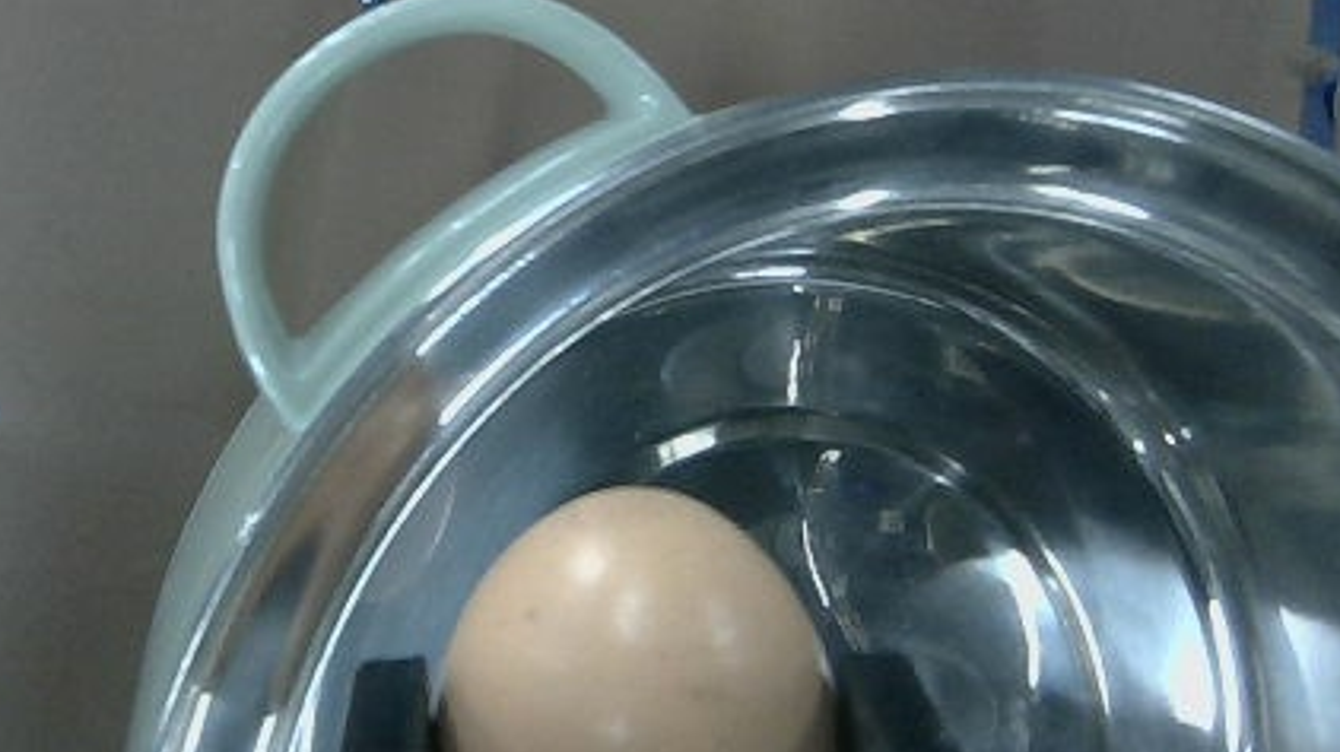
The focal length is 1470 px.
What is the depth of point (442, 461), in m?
0.199
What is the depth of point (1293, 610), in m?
0.257
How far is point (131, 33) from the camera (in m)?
0.314
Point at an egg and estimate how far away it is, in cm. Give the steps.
Pixel: (639, 696)
Edge pixels: (439, 732), (833, 732)
Apparent span = 833 - 439 = 394 px
Real span: about 4.0 cm
Depth = focal length * real span / apparent span = 1470 * 4.0 / 394 = 14.9 cm
